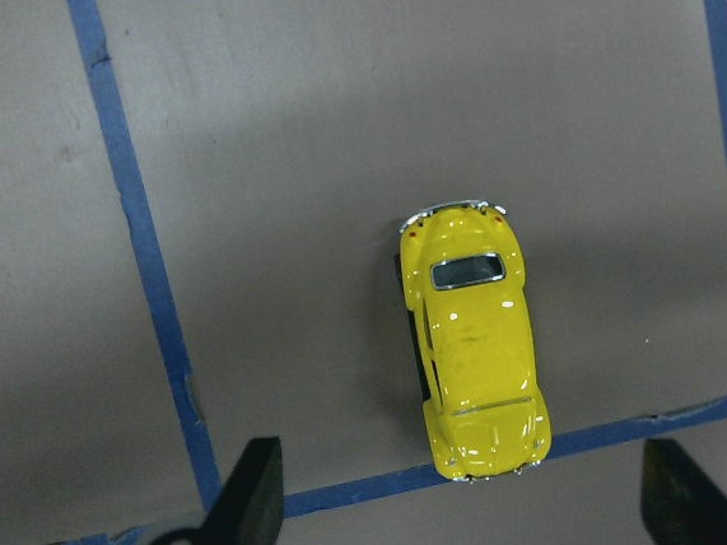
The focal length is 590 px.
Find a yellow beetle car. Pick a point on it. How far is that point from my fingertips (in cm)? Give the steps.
Where the fingertips would meet: at (456, 453), depth: about 16.0 cm
Yellow beetle car: at (460, 261), depth: about 21.1 cm
Ahead = object depth - fingertip depth = 21.1 - 16.0 = 5.1 cm
Right of the fingertips: about 0.5 cm
Down from the fingertips: about -5.0 cm
Straight-line distance = sqrt(ahead^2 + right^2 + down^2) = sqrt(5.1^2 + 0.5^2 + (-5.0)^2) = 7.2 cm
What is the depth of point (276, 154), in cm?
23.2
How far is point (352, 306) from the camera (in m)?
0.24
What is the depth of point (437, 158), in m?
0.23
